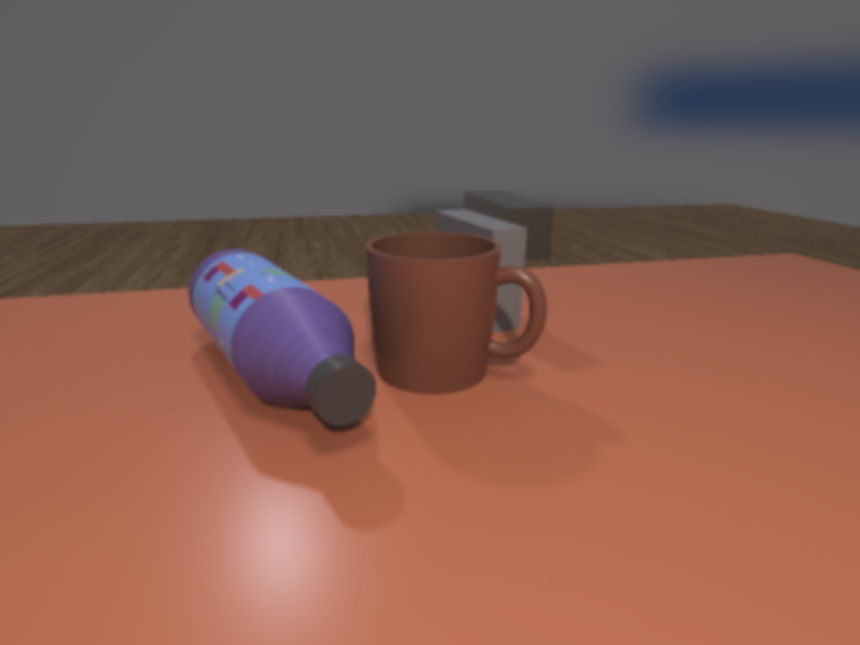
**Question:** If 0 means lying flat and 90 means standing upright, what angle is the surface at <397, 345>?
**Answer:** 86°

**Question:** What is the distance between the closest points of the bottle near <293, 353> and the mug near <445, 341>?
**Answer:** 1.6 centimetres

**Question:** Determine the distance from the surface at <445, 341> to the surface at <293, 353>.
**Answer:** 8.5 centimetres

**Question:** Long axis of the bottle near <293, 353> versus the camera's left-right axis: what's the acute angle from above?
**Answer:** 55°

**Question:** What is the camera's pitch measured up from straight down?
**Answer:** 69°

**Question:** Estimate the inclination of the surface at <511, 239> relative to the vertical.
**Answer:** 1°

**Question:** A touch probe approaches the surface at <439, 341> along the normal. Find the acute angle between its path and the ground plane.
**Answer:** 4°

